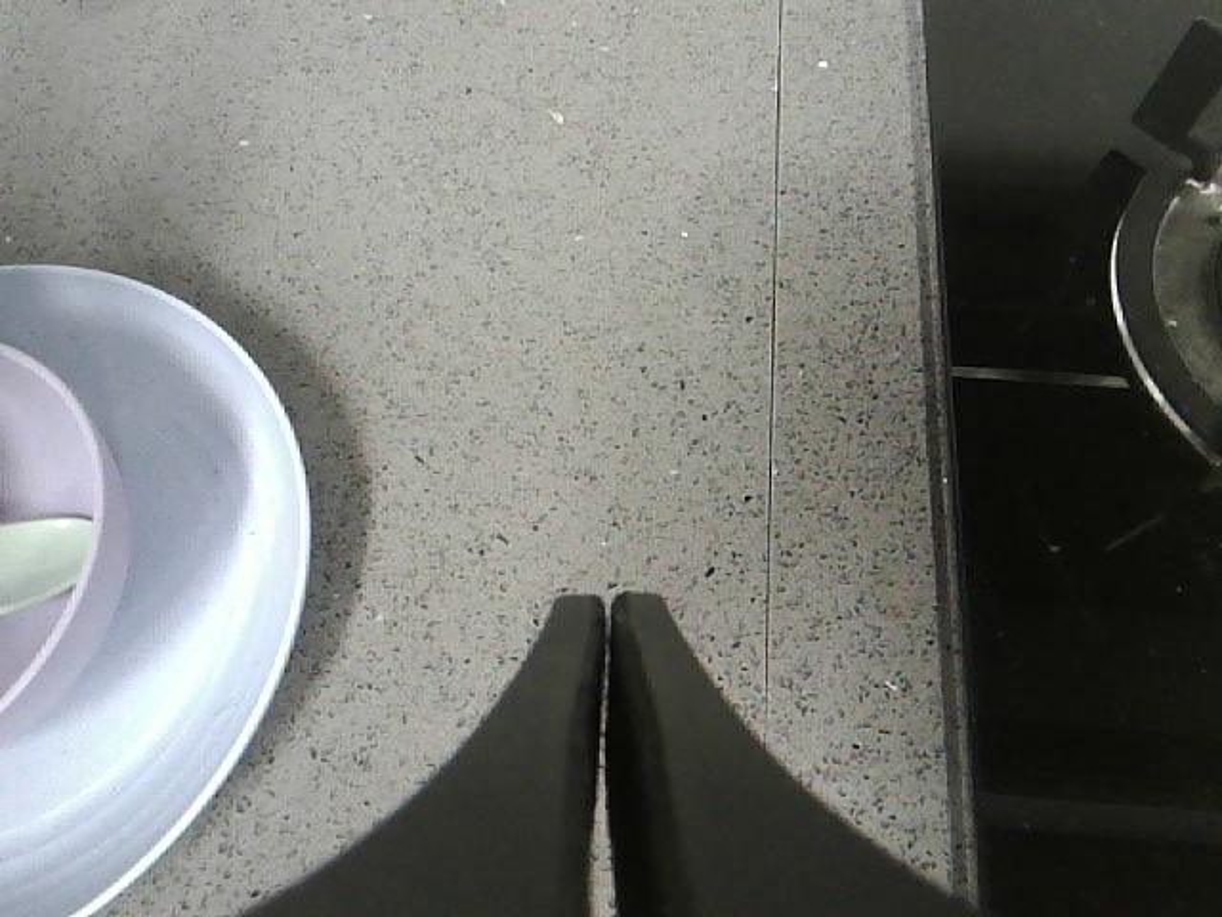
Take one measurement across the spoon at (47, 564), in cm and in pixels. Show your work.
True span ≈ 2.5 cm
Edges: (47, 518), (47, 598)
Apparent span = 598 - 518 = 80 px
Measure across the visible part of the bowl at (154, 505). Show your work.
True span ≈ 18.0 cm
Edges: (154, 289), (154, 860)
Apparent span = 860 - 289 = 571 px
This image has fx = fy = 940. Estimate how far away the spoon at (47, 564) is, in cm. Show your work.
Depth = focal length * true span / apparent span = 940 * 2.5 / 80 = 29.4 cm
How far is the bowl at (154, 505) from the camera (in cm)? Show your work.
Depth = focal length * true span / apparent span = 940 * 18.0 / 571 = 29.6 cm
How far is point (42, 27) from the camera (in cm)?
43.2
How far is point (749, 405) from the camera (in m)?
0.329
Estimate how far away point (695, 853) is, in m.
0.065
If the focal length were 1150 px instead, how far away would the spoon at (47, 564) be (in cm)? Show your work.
Depth = focal length * true span / apparent span = 1150 * 2.5 / 80 = 35.9 cm
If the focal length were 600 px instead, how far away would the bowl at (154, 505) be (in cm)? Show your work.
Depth = focal length * true span / apparent span = 600 * 18.0 / 571 = 18.9 cm
